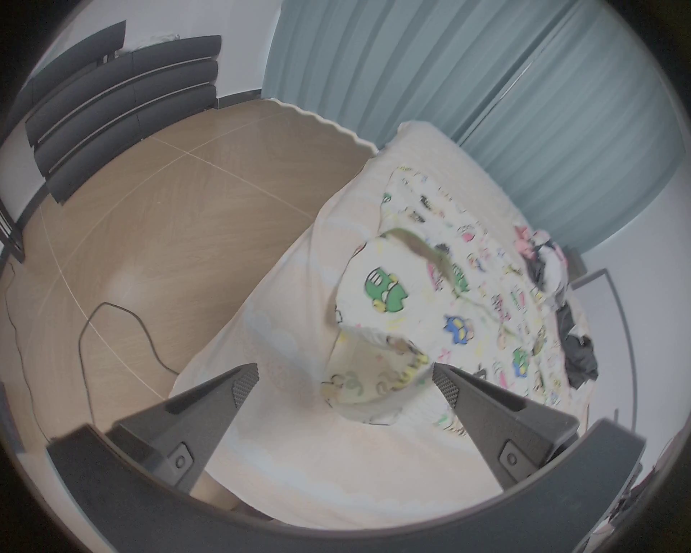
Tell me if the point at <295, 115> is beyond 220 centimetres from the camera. No
